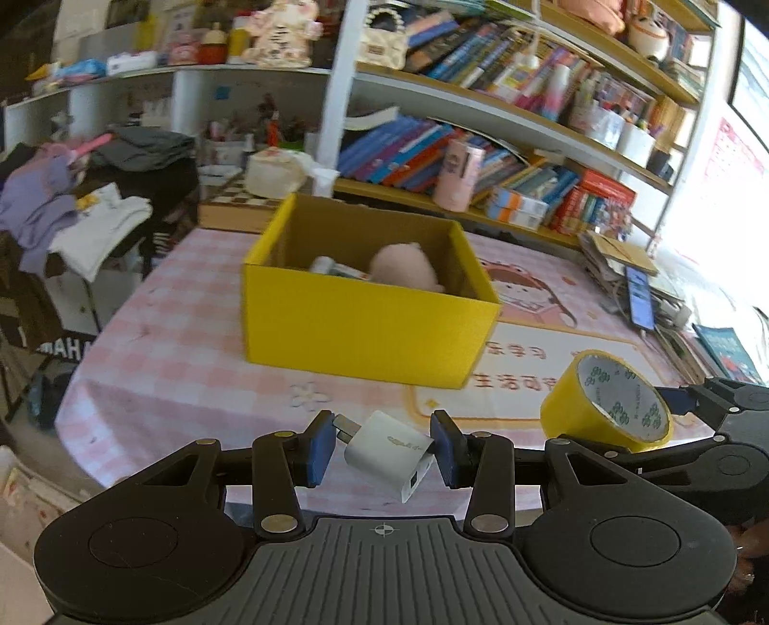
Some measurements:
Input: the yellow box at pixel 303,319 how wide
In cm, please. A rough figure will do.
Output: 23 cm
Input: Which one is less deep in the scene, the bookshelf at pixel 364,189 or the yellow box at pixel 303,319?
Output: the yellow box
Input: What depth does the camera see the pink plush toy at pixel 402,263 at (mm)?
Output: 450 mm
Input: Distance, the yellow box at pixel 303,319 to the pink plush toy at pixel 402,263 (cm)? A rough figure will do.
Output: 18 cm
